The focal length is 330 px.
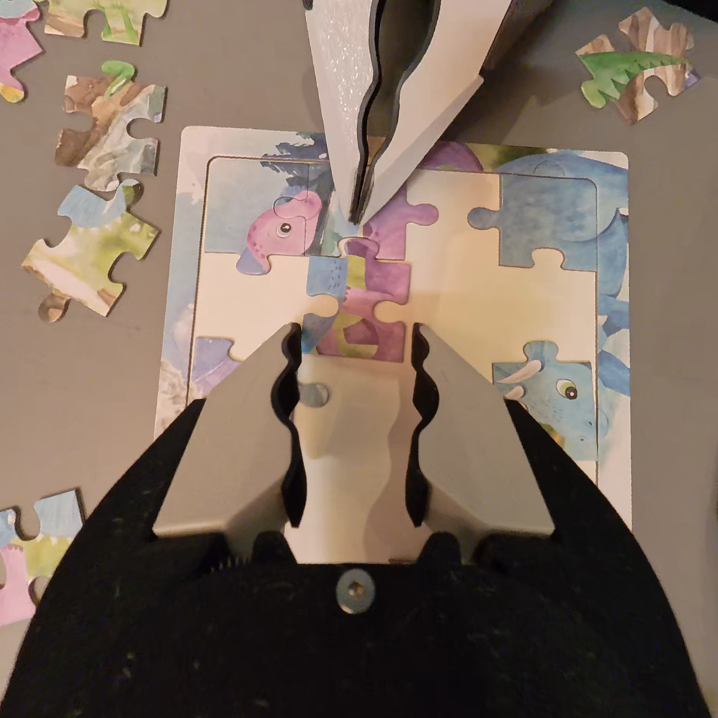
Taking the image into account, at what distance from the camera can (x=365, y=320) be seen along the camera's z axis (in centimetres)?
15.5

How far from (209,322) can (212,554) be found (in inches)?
4.62

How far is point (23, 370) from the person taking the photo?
152 millimetres

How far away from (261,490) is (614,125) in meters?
0.23

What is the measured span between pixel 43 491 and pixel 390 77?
0.823 ft

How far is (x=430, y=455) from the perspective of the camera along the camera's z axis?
0.251ft

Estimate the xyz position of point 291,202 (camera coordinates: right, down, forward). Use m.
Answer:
(-0.032, -0.074, 0.160)

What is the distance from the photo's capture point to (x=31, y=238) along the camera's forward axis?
0.16 m

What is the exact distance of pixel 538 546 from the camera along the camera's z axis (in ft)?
0.20

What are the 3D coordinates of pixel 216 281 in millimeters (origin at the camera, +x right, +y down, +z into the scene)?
(-66, -36, 156)

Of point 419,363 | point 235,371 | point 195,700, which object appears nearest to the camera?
point 195,700

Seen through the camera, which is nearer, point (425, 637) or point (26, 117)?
point (425, 637)

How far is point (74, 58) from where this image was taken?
0.17 meters

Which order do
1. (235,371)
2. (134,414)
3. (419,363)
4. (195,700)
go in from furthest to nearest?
(134,414) → (419,363) → (235,371) → (195,700)

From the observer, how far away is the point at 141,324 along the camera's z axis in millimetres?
154

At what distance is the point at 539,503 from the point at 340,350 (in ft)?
0.34

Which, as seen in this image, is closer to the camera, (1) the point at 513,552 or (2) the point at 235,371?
(1) the point at 513,552

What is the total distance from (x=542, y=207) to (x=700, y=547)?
0.17 m

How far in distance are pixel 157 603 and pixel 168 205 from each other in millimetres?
166

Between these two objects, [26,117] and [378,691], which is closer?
[378,691]

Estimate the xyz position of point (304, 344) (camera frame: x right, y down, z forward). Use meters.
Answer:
(-0.025, -0.007, 0.154)

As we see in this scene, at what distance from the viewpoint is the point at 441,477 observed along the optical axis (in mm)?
71

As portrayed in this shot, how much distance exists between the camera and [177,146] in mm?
162
